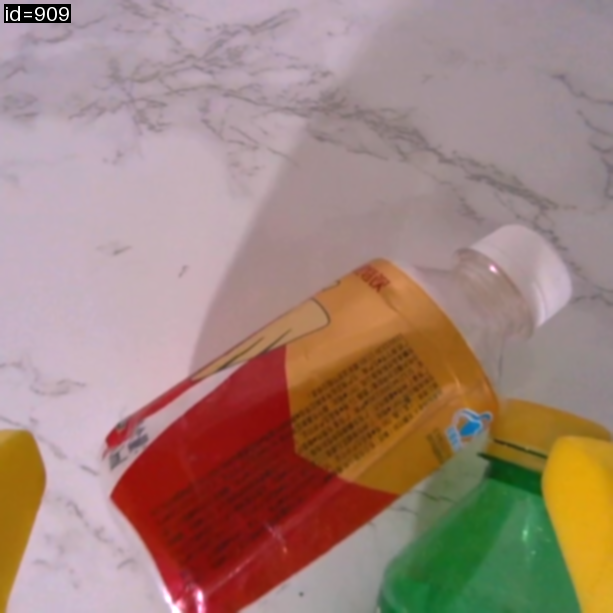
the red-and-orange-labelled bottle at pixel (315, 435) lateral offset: Right: 5 mm.
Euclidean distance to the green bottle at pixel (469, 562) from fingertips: 61 mm.
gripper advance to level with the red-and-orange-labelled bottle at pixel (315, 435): 17 mm.
